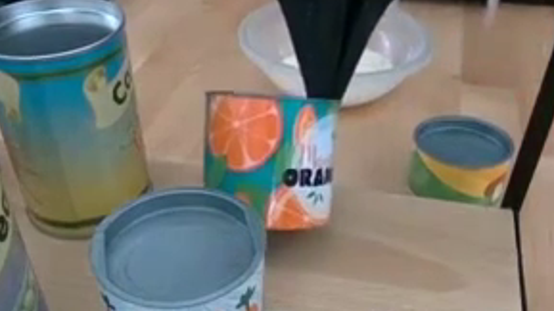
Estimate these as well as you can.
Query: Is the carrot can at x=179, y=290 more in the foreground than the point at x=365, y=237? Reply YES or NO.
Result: YES
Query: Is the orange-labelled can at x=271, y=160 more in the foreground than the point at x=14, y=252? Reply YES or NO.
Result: NO
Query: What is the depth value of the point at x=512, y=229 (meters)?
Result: 0.315 meters
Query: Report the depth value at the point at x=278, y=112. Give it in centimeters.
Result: 26.1 centimeters
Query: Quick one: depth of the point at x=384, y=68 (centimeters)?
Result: 52.9 centimeters
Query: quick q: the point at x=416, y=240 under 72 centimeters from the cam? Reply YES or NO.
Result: YES
